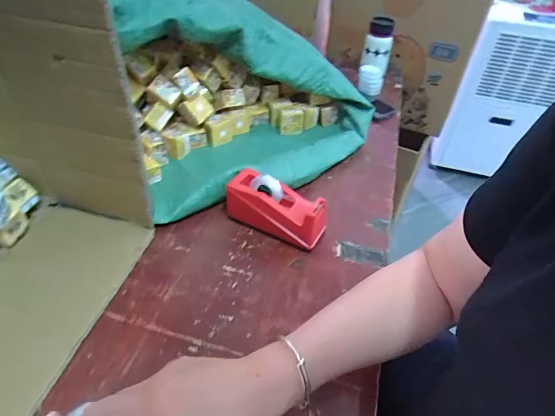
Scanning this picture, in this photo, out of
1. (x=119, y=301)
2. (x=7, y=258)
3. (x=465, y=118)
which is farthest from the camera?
(x=465, y=118)

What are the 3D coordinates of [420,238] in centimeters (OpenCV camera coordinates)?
(57.2, 12.1, 149.7)

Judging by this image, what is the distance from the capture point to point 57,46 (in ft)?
1.322

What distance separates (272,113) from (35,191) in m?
0.450

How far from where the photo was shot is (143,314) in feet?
1.502

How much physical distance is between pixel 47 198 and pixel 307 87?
494 mm

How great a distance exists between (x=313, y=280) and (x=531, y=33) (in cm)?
129.1

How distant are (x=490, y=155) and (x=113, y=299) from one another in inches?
61.10

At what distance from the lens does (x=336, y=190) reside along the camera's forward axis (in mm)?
642

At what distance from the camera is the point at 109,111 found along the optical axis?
44.8 cm

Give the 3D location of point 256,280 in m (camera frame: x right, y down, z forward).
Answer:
(-0.028, 0.097, 0.500)

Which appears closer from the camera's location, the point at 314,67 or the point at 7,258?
the point at 7,258

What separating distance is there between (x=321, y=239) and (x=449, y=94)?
2.471 feet

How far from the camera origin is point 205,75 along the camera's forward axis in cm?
72.0

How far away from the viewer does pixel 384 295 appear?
1.167 feet

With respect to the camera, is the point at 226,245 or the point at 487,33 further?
the point at 487,33

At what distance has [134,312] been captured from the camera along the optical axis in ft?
1.503

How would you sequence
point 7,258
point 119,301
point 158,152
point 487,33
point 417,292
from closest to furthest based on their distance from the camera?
point 417,292 → point 119,301 → point 7,258 → point 158,152 → point 487,33

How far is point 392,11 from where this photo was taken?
1.084 m

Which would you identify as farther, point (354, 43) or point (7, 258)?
point (354, 43)

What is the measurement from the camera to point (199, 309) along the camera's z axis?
47.0cm

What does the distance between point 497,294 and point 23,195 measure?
0.598 m

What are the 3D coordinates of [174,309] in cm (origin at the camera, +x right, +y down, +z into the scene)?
(-12.7, 12.6, 46.5)
